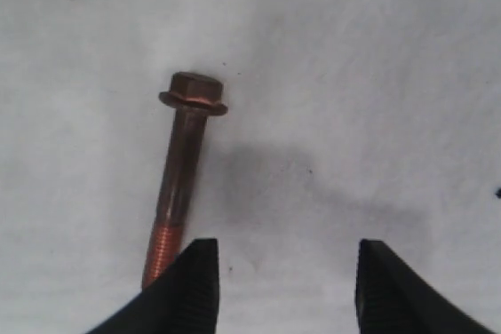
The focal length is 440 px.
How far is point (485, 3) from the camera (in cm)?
13.5
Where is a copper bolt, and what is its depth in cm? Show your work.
Position in the image: (183, 177)
Edges: (180, 248), (196, 74)
Span in pixels = sqrt((196 - 180)^2 + (248 - 74)^2) = 175 px
Physical span ≈ 5.7 cm
Depth = focal length * physical span / span in pixels = 440 * 5.7 / 175 = 14.3 cm
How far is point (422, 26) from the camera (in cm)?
13.7
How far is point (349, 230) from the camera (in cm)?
14.8
